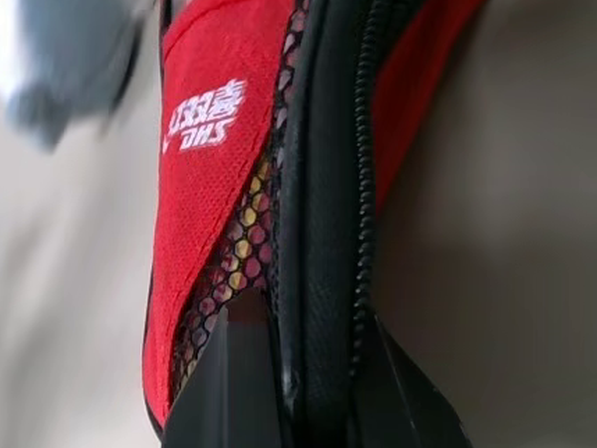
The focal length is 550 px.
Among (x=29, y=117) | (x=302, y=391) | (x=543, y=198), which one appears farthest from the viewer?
(x=29, y=117)

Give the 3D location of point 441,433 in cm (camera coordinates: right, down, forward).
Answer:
(1.7, 2.5, 6.5)

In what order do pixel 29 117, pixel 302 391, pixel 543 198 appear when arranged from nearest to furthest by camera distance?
pixel 302 391, pixel 543 198, pixel 29 117

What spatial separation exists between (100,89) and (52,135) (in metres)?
0.035

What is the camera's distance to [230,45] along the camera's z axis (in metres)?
0.138

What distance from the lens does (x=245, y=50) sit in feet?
0.438

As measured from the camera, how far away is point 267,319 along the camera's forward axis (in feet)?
0.251

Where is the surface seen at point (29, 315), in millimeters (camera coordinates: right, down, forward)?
(-169, 57, 326)

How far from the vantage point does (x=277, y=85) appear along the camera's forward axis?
83 millimetres

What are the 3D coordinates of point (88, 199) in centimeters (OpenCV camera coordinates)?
(-11.7, -1.4, 29.5)

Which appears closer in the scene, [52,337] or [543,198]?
[543,198]

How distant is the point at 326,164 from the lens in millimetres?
73

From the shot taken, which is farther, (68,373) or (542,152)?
(68,373)

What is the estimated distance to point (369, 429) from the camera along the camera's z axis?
0.206 ft

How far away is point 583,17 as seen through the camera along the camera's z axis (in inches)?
4.46

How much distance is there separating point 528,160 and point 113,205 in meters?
0.208

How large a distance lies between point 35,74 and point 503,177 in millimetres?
221

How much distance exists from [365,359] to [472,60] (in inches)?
3.23

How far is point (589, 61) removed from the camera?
11.1cm

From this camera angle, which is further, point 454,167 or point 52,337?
point 52,337

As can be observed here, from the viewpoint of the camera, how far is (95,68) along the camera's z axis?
26.9cm

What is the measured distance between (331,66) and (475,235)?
0.057 m

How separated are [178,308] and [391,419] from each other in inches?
2.53
